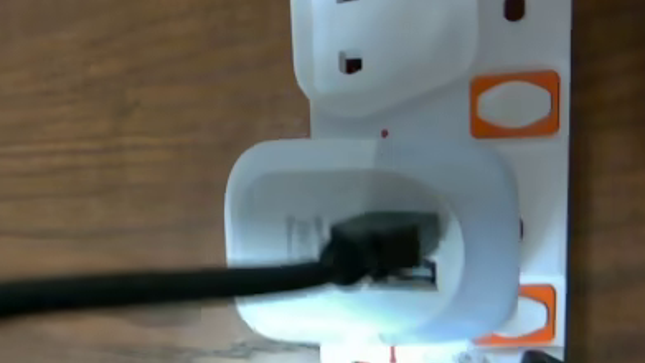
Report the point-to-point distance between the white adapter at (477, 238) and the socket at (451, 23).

~5.5 cm

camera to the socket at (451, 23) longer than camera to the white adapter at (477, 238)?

Yes

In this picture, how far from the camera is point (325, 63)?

~14.9 cm

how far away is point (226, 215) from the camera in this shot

~13.4 cm

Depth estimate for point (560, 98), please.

~14.3 cm

